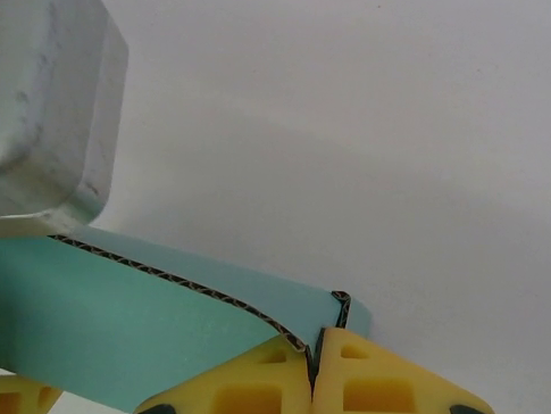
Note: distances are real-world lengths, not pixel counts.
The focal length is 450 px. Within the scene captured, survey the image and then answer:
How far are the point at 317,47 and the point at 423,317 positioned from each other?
0.577 ft

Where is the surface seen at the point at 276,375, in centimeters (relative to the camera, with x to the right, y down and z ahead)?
(0.0, 2.8, 7.5)

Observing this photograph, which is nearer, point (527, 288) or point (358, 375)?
point (358, 375)

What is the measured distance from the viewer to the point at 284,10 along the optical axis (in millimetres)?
297

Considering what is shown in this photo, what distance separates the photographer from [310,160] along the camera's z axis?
9.74 inches

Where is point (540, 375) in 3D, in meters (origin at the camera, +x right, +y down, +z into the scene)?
(0.114, 0.073, 0.184)

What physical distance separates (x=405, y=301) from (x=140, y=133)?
18.4cm

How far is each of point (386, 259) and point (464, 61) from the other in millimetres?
131

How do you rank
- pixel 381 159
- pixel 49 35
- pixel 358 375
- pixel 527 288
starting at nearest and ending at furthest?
pixel 49 35
pixel 358 375
pixel 527 288
pixel 381 159

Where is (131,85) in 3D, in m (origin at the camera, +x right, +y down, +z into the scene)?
(-0.095, -0.080, 0.296)

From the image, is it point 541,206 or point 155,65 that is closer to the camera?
point 541,206

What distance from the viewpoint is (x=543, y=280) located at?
0.651 ft

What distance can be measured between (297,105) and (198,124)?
0.06 metres

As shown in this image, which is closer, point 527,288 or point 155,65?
point 527,288

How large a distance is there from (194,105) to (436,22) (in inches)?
6.35

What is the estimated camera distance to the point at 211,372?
77 mm

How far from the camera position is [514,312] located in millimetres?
196

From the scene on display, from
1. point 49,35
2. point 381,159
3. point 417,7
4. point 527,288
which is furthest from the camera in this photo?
point 417,7

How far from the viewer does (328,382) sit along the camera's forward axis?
71 mm

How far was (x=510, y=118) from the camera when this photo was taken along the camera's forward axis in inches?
9.17

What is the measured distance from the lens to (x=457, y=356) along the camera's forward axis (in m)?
0.19

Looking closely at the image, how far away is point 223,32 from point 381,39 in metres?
0.11

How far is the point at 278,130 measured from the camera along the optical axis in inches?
10.22
